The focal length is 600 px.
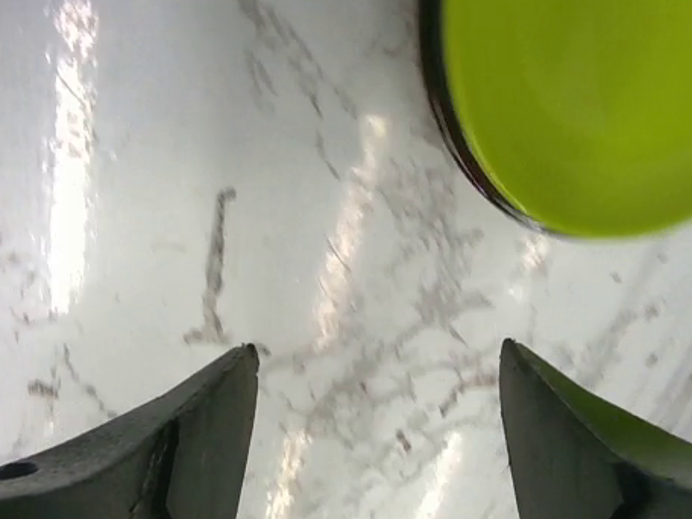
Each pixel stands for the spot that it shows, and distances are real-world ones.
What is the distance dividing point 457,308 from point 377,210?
5.8 cm

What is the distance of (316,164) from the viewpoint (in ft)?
0.670

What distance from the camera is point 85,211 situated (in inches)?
7.73

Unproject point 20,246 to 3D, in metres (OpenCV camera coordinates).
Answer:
(-0.105, -0.004, 0.197)

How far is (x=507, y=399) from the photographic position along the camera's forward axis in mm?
135

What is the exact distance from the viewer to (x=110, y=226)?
0.657ft

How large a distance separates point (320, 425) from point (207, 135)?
0.436ft

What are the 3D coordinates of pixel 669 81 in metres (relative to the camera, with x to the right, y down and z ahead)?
(0.106, -0.058, 0.190)

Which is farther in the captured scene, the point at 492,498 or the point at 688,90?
the point at 492,498

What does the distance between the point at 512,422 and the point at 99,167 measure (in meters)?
0.145

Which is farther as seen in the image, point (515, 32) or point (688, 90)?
point (688, 90)

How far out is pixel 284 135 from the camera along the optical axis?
0.649 feet

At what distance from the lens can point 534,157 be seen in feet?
0.593

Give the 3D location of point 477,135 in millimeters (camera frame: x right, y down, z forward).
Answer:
(36, -34, 164)

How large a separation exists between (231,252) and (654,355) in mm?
210

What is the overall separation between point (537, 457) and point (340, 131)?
0.421ft

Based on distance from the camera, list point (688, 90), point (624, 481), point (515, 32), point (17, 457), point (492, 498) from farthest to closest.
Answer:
point (492, 498)
point (17, 457)
point (688, 90)
point (515, 32)
point (624, 481)

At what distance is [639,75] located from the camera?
0.186 m

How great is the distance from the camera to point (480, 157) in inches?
6.56

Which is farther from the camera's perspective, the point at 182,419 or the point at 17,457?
the point at 17,457

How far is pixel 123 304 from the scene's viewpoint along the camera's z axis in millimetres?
214

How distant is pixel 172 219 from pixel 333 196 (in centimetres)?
5.5

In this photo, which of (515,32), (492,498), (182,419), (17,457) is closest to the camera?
(182,419)
